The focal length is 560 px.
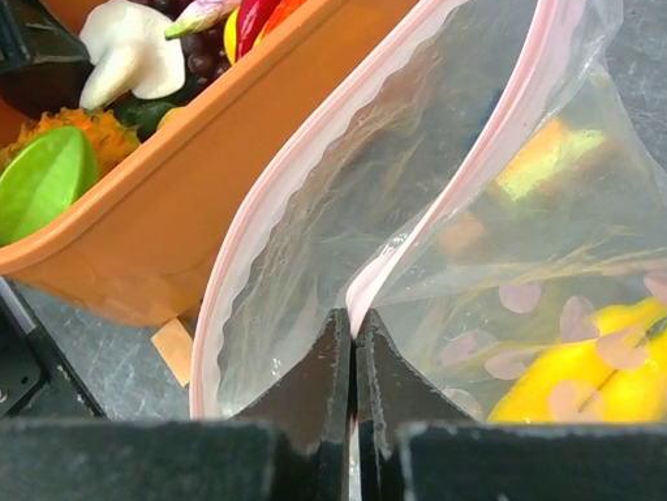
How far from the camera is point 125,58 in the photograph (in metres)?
0.447

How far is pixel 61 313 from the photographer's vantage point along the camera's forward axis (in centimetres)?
48.2

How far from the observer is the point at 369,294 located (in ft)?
0.417

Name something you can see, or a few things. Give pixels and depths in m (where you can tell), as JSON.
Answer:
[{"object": "pink zipper strip", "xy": [295, 163]}, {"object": "yellow banana", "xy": [605, 373], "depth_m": 0.281}]

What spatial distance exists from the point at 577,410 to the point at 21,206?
340mm

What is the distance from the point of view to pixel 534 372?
0.280 metres

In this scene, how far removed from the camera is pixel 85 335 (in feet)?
1.522

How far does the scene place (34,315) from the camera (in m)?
0.493

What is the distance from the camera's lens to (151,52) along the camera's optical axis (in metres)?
0.463

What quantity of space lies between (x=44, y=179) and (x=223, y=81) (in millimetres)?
137

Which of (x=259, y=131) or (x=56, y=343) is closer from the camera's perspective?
(x=259, y=131)

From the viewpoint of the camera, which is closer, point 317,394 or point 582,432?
point 582,432

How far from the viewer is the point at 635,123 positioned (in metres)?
0.403

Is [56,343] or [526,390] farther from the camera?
[56,343]

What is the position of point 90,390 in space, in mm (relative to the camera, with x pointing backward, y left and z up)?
(-439, 186, -108)

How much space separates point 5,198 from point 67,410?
0.175 m

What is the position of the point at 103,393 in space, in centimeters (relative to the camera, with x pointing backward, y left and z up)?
(-43.4, 17.4, -10.8)

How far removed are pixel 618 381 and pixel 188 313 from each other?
0.291 m
